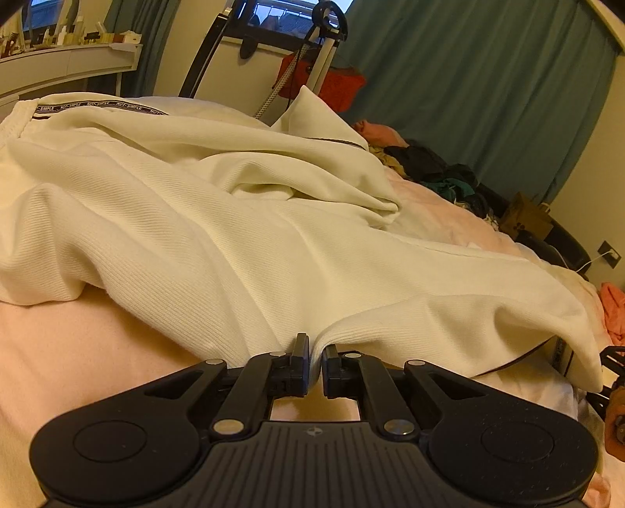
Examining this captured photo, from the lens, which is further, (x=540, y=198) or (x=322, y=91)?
(x=540, y=198)

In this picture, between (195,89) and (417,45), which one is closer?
(195,89)

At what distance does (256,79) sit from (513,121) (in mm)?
1450

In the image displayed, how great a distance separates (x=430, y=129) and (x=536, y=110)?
73.6 cm

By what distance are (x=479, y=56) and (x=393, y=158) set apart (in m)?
0.90

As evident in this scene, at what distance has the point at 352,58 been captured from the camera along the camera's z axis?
47.27 inches

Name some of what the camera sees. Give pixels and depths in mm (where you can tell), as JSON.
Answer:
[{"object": "brown paper bag", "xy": [523, 219]}, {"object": "orange cloth", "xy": [613, 308]}, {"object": "red bag", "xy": [343, 86], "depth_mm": 971}, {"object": "pink bed sheet", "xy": [59, 351]}, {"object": "cluttered shelf", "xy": [65, 58]}, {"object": "steamer stand", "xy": [324, 50], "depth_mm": 801}]

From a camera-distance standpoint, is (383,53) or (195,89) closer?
(195,89)

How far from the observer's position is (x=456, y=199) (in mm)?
1147

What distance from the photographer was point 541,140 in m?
1.24

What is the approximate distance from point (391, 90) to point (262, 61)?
0.70m

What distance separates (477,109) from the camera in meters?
1.25

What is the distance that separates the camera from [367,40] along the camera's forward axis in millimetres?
1135

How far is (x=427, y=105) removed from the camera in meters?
1.29

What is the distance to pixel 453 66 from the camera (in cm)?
114.1

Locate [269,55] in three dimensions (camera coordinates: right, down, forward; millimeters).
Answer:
(-243, -1137, 1224)

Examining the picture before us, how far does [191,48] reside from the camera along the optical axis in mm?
1146

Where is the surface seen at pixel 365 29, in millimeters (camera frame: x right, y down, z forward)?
(261, -1236, 1101)
